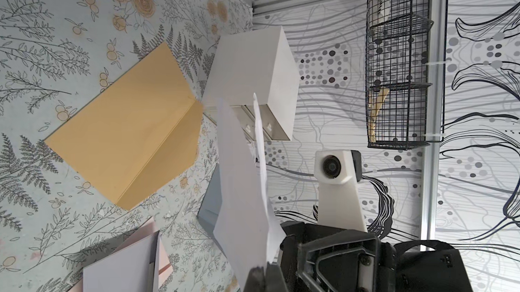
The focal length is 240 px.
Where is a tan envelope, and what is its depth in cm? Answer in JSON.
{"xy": [131, 133], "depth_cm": 33.6}
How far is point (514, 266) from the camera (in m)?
0.532
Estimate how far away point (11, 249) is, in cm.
22.6
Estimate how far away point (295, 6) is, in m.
0.681
